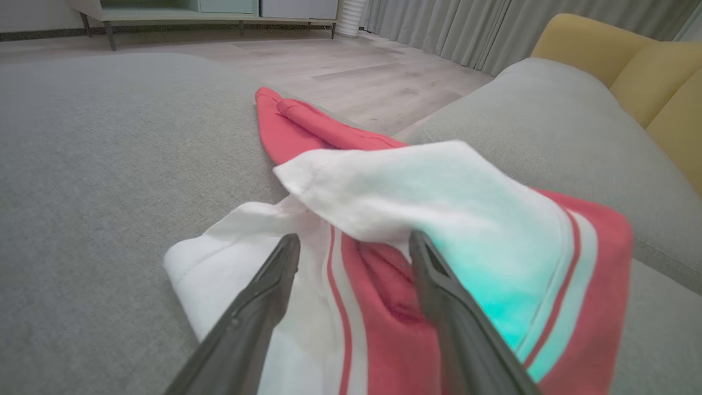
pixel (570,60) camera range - 2.013 metres.
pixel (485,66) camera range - 3.053 metres.
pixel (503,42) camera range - 2.877 metres.
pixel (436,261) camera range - 0.088 metres.
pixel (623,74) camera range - 1.776 metres.
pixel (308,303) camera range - 0.128 metres.
